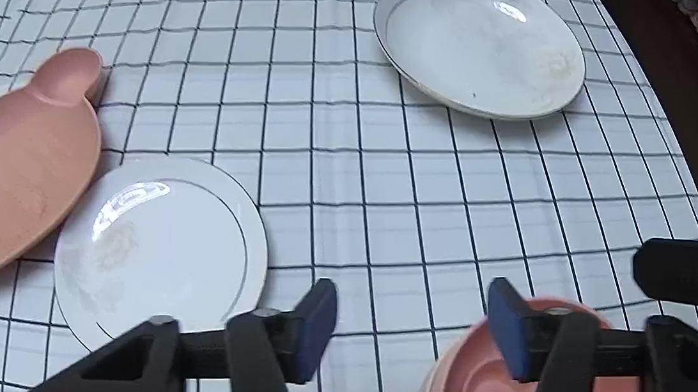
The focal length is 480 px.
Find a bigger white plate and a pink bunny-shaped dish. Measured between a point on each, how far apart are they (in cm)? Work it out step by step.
Bigger white plate: at (476, 42), depth ≈ 46.4 cm
Pink bunny-shaped dish: at (11, 160), depth ≈ 29.4 cm
Offset in the image plane ≈ 41.6 cm
Depth offset = 46.4 - 29.4 = 17.0 cm
Distance = √(offset in the image plane² + depth offset²) = √(41.6² + 17.0²) = 44.9 cm
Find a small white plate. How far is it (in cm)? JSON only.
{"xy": [167, 235], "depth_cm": 29.8}
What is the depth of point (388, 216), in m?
0.34
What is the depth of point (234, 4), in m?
0.44
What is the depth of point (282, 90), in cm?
38.9
